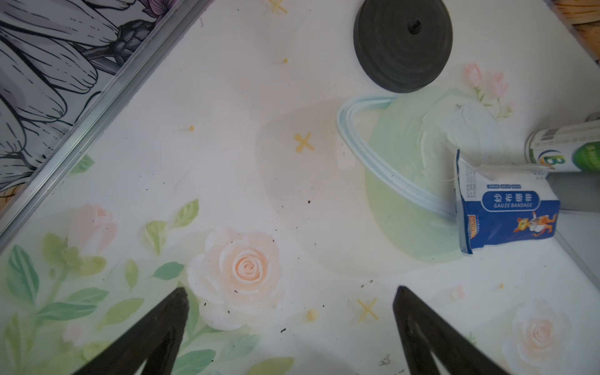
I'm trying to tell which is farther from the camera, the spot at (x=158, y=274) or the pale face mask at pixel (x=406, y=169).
pale face mask at pixel (x=406, y=169)
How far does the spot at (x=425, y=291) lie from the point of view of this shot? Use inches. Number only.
9.8
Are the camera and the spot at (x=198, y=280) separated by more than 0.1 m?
yep
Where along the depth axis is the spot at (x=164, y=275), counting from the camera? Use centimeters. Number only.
20.9
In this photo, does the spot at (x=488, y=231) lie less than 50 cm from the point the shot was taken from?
yep
